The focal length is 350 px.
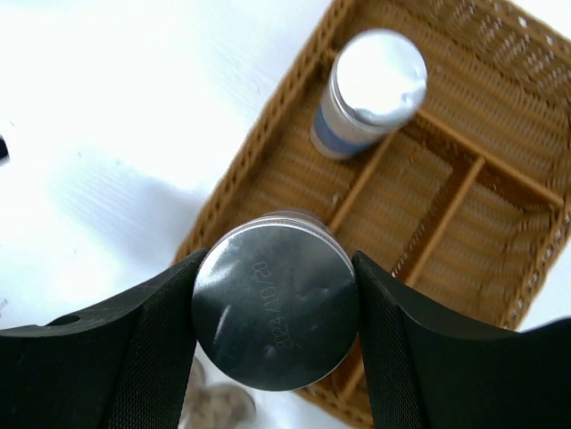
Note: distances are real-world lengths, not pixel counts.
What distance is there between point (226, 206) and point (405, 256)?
0.185 metres

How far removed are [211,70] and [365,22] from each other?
16.8 cm

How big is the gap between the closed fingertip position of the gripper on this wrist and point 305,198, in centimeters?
21.4

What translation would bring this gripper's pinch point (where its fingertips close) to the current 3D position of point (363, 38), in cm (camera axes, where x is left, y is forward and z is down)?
(-4.8, 6.2, -12.4)

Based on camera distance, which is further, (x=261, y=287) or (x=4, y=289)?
(x=4, y=289)

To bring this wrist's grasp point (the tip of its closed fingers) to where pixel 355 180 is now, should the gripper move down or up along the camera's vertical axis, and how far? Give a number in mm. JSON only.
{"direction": "up", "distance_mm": 49}

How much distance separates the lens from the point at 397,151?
36.2 centimetres

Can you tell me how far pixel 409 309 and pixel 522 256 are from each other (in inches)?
12.50

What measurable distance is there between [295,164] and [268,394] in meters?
0.241

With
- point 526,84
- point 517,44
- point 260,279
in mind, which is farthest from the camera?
point 526,84

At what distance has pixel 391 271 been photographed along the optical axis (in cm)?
35.9

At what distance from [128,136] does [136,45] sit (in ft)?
0.313

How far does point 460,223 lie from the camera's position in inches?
14.37

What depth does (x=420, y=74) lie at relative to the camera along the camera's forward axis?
0.698 feet

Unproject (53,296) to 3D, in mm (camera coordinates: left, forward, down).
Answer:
(246, 355, 86)

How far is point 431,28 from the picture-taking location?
0.364 meters

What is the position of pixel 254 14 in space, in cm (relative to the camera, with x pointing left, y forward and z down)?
(4.1, 36.6, -20.8)

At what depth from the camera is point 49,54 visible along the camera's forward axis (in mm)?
357

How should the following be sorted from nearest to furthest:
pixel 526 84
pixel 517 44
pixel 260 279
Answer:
pixel 260 279
pixel 517 44
pixel 526 84

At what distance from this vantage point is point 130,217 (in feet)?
1.177

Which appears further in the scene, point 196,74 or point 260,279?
point 196,74

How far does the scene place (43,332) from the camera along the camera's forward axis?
0.060 m

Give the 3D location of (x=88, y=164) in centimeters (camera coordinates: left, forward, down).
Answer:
(21.1, 35.8, -4.8)

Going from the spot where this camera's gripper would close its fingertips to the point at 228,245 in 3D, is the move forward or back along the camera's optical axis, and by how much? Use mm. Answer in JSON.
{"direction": "back", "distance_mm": 35}

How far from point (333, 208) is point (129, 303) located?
0.936ft

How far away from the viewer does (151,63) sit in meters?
0.361
